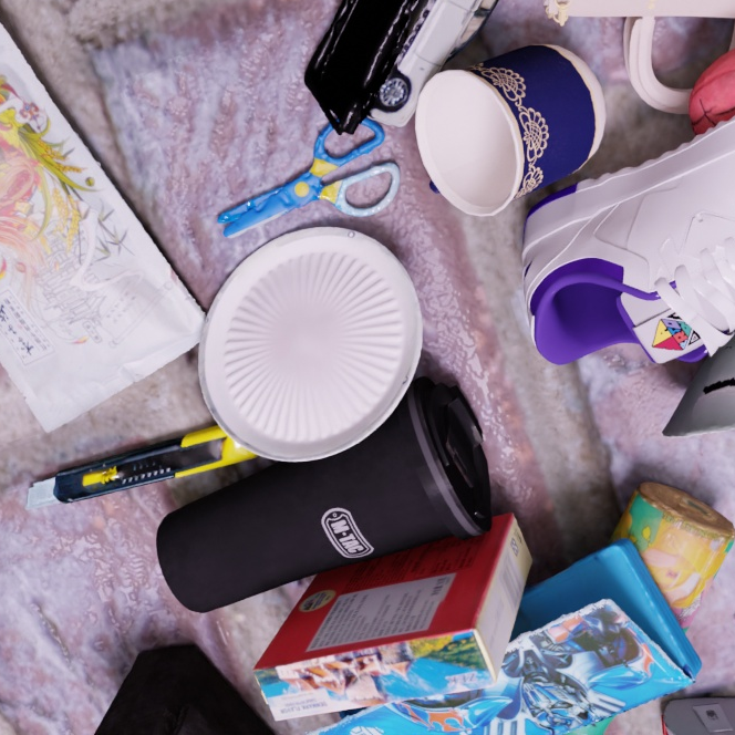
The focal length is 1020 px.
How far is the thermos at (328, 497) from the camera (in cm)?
66.9
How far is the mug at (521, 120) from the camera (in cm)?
61.1
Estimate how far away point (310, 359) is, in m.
0.643
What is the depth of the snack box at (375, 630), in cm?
63.5
